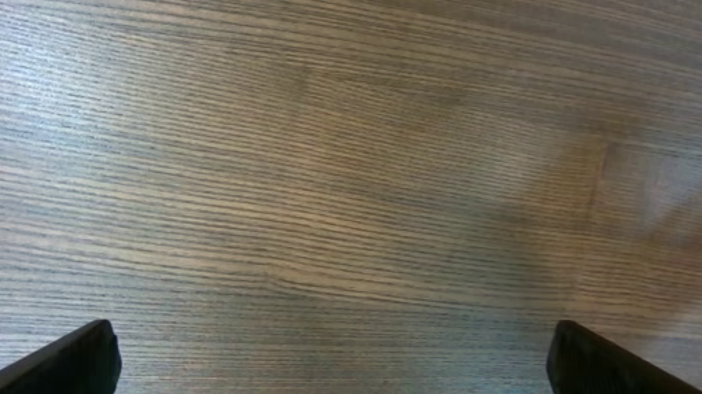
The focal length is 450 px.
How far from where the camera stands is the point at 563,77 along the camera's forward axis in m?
0.23

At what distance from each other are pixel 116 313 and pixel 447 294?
6.02 inches

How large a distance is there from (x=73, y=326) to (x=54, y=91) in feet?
0.32

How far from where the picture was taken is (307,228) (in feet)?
0.67

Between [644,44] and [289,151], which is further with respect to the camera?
[644,44]

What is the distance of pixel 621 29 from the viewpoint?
0.23 metres

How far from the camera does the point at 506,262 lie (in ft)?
0.76

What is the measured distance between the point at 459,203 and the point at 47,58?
189mm

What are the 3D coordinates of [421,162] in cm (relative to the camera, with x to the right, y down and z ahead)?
(3.3, -1.6, 21.2)

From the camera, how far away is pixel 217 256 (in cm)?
19.5

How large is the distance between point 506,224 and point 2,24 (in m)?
0.24

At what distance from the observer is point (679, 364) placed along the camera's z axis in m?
0.27

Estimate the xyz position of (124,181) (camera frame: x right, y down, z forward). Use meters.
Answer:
(-0.094, -0.006, 0.182)

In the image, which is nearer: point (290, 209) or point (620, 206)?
point (290, 209)

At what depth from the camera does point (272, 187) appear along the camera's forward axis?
197mm

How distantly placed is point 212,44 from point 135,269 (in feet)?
0.33

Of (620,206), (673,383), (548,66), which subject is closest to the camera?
(673,383)

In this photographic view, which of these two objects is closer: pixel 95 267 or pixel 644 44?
pixel 95 267

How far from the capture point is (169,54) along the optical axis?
179 mm

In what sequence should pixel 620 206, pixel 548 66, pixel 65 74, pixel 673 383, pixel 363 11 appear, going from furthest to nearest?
pixel 620 206
pixel 548 66
pixel 363 11
pixel 65 74
pixel 673 383

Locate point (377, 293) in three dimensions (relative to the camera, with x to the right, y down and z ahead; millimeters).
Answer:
(12, 46, 216)

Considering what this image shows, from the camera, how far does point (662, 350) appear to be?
265mm
